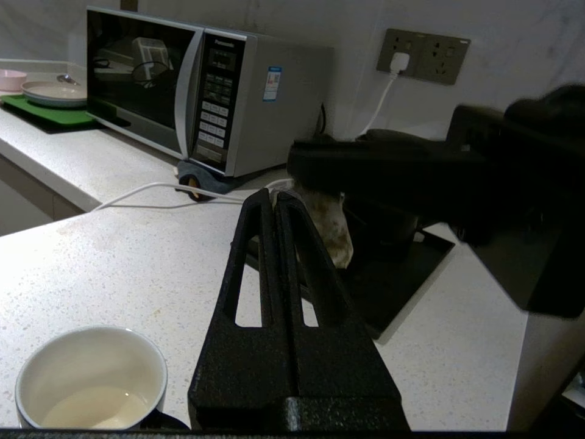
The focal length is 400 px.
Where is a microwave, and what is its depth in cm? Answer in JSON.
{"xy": [189, 103], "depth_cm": 75.5}
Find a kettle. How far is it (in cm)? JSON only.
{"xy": [387, 229], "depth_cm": 63.0}
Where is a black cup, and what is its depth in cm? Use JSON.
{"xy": [91, 378], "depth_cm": 29.9}
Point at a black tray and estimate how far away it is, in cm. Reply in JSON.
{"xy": [395, 298], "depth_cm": 54.2}
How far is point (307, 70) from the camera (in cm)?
85.1
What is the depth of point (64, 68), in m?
1.582
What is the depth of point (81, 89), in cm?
113.5
